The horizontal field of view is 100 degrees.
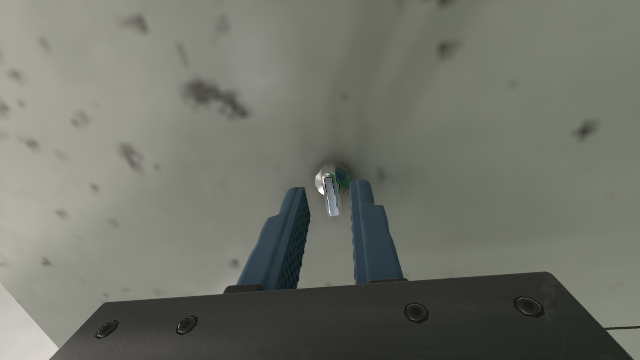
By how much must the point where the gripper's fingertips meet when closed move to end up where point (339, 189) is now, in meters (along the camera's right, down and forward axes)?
(0.006, -0.005, 0.010)

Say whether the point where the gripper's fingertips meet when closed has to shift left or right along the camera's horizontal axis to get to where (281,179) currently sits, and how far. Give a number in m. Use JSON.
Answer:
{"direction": "left", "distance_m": 0.031}

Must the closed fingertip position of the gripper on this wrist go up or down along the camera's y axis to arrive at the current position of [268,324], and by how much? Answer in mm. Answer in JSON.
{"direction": "down", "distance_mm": 20}

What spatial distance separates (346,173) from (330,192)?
2.2 cm

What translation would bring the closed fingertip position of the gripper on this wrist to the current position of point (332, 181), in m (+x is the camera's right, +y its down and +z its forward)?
(0.001, -0.010, -0.006)

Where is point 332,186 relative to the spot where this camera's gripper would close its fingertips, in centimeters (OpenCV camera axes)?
(0.1, -0.7, -0.4)

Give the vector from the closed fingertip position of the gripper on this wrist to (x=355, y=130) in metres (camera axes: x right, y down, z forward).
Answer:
(0.016, -0.040, 0.007)

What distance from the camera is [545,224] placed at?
0.581ft

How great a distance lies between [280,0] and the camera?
0.439ft

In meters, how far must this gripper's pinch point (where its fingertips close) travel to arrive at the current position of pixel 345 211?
0.035

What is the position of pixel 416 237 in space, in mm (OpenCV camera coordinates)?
(68, 40, 188)

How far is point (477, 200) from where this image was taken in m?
0.173

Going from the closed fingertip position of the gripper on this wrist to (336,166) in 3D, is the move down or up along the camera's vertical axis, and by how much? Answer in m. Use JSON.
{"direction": "up", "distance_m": 0.019}

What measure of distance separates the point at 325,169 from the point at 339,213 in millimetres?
27

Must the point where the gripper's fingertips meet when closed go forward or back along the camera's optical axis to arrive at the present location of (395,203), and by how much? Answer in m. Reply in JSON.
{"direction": "forward", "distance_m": 0.026}

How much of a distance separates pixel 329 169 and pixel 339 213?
0.026 meters

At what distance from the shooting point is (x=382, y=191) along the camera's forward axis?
0.574ft

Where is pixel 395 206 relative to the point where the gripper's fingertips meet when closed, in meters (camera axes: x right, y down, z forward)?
(0.045, 0.007, 0.027)

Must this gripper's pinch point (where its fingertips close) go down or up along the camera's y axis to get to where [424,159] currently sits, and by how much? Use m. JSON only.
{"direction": "up", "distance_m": 0.023}

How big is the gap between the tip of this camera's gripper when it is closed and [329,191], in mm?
5
